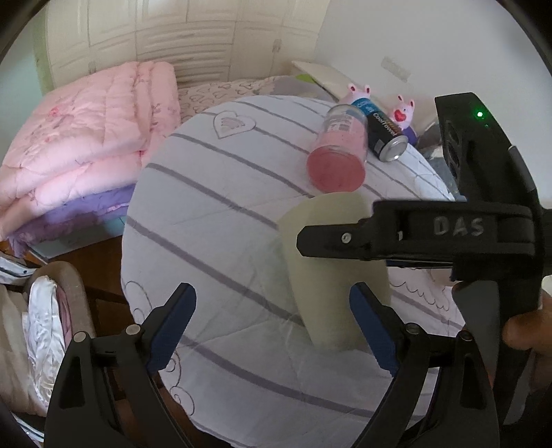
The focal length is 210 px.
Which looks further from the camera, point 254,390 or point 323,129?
point 323,129

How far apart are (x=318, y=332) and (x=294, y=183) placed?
0.532 feet

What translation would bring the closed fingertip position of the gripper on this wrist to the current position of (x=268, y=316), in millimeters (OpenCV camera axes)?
(-2, 37, 30)

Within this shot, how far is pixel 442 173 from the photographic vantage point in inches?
25.36

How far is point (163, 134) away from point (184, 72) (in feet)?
4.130

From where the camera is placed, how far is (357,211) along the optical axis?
14.1cm

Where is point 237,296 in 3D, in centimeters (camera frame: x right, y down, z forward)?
(-2.7, 5.6, 16.5)

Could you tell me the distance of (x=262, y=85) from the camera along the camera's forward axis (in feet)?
4.004

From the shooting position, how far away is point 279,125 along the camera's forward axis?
29.5 cm

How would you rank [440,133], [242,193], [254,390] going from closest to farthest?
[254,390] < [242,193] < [440,133]

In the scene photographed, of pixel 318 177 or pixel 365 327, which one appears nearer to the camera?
pixel 365 327

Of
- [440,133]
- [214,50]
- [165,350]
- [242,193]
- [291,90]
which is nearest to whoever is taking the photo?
[165,350]

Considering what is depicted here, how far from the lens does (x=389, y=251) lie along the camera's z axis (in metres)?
0.069

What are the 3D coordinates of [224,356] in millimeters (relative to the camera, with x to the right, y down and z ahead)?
(-35, 97, 136)

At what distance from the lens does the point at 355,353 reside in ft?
0.506

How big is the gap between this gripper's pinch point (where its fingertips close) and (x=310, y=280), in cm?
2.8

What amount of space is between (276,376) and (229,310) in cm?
6.5

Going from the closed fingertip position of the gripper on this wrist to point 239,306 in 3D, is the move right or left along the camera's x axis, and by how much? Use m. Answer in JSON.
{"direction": "left", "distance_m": 0.025}

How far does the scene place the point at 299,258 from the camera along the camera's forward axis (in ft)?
0.471

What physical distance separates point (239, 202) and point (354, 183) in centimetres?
12.8

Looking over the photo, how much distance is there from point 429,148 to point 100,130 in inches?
51.81

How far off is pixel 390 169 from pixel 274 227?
24.2cm

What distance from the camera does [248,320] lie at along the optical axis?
15.6 cm

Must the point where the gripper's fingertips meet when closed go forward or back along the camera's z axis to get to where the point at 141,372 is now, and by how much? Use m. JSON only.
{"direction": "back", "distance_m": 0.084}

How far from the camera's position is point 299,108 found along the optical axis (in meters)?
0.339

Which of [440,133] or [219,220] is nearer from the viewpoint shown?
[219,220]

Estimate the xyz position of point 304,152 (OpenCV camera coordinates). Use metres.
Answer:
(0.045, -0.101, 0.274)
